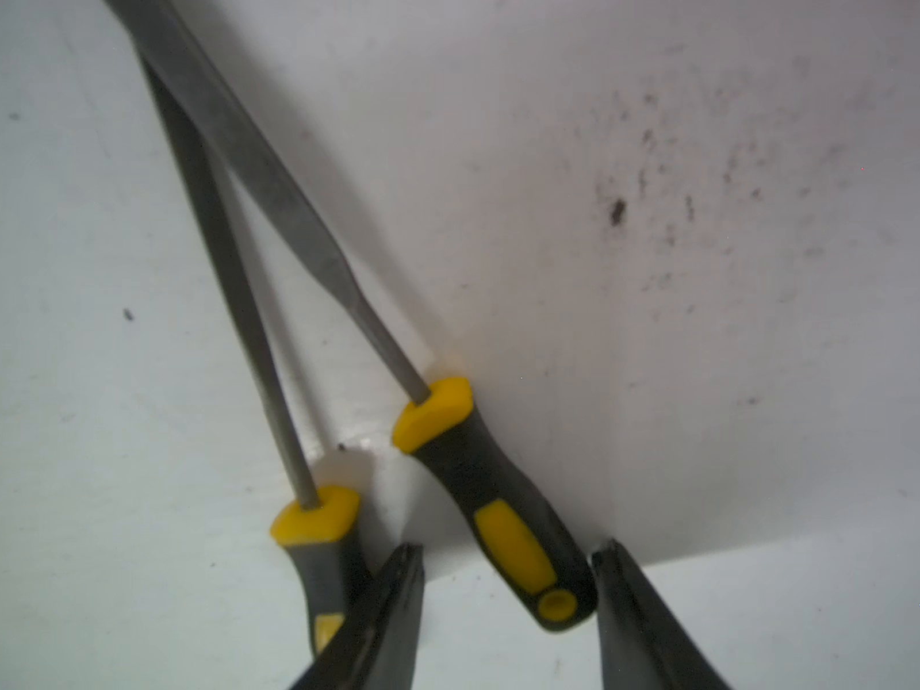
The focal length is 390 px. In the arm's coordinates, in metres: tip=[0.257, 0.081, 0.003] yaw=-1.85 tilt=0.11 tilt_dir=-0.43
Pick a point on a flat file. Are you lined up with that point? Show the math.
Flat file: pixel (496, 508)
Going straight down, the gripper lands at: (501, 564)
Offset right in the picture ≈ -0.001 m
Offset up in the picture ≈ 0.023 m
Picture right, in the arm's axes = (cos(yaw), sin(yaw)) = (cos(-1.85), sin(-1.85)) = (-0.276, -0.961)
Picture up, in the arm's axes = (-sin(yaw), cos(yaw)) = (0.961, -0.276)
Move = offset right × picture right + offset up × picture up = -0.001 × (-0.276, -0.961) + 0.023 × (0.961, -0.276) = (0.022, -0.005) m
Goal = tip + move = (0.257, 0.081) + (0.022, -0.005) = (0.279, 0.076) m
Length of the move = √(0.022² + (-0.005)²) = 0.023 m
Lined up (within 0.02 m)? 0.023 ≥ 0.02, so no
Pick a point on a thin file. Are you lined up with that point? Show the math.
Thin file: pixel (317, 538)
Going straight down, the gripper lands at: (501, 564)
Offset right in the picture ≈ -0.038 m
Offset up in the picture ≈ 0.018 m
Picture right, in the arm's axes = (cos(yaw), sin(yaw)) = (cos(-1.85), sin(-1.85)) = (-0.276, -0.961)
Picture up, in the arm's axes = (-sin(yaw), cos(yaw)) = (0.961, -0.276)
Move = offset right × picture right + offset up × picture up = -0.038 × (-0.276, -0.961) + 0.018 × (0.961, -0.276) = (0.028, 0.032) m
Goal = tip + move = (0.257, 0.081) + (0.028, 0.032) = (0.285, 0.113) m
Length of the move = √(0.028² + 0.032²) = 0.043 m
Lined up (within 0.02 m)? 0.043 ≥ 0.02, so no
